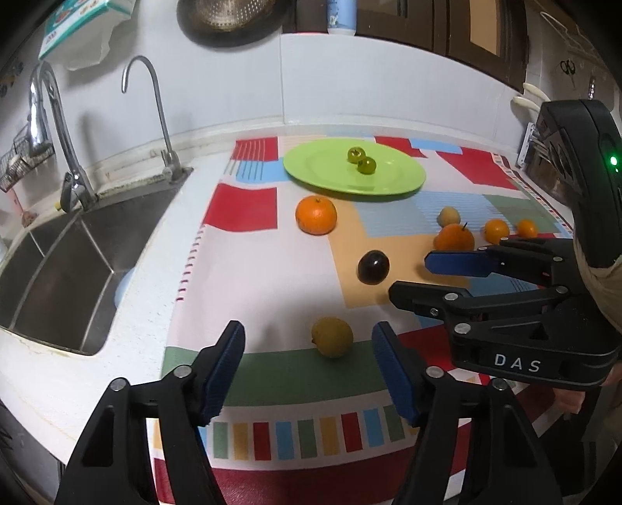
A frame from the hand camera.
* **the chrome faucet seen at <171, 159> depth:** 360 millimeters
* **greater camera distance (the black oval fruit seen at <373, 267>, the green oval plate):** The green oval plate
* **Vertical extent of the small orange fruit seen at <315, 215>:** 33 millimeters
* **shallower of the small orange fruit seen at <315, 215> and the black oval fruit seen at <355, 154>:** The small orange fruit
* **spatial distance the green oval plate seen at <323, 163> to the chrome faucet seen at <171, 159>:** 280 millimeters
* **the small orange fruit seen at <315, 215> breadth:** 40 millimeters
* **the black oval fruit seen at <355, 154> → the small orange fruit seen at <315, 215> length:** 195 millimeters
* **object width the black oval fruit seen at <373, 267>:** 26 millimeters
